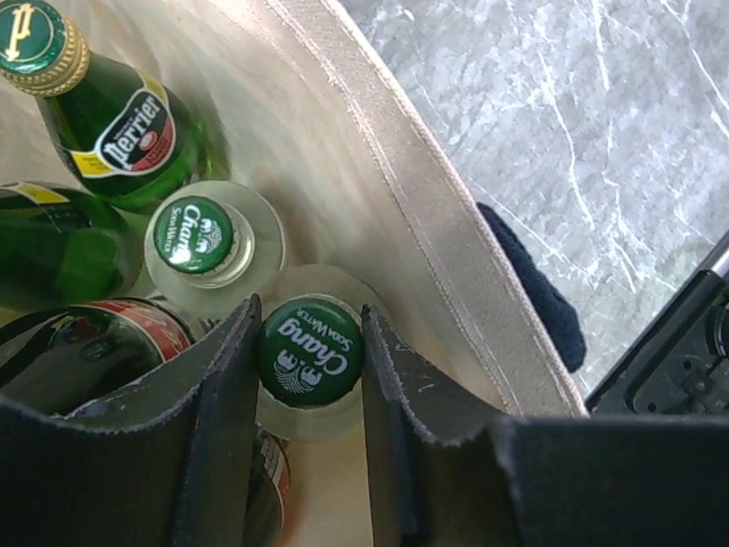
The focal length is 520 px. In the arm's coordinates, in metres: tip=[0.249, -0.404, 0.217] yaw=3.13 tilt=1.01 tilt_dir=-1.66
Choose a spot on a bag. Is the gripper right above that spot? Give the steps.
Bag: at (221, 13)
Spot straight below the gripper: (314, 314)
Error right in the image ~ -0.029 m
Error up in the image ~ 0.085 m
Image right, in the arm's axes = (cos(yaw), sin(yaw)) = (cos(3.13), sin(3.13)) = (-1.000, 0.012)
Image up, in the arm's axes = (-sin(yaw), cos(yaw)) = (-0.012, -1.000)
Move = error right * image right + error up * image up = -0.029 * (-1.000, 0.012) + 0.085 * (-0.012, -1.000) = (0.028, -0.085) m
Target = tip + move = (0.249, -0.404) + (0.028, -0.085) = (0.277, -0.489) m
Length of the move = sqrt(0.028**2 + (-0.085)**2) = 0.089 m
Lined up (within 0.02 m)? 0.089 >= 0.02, so no
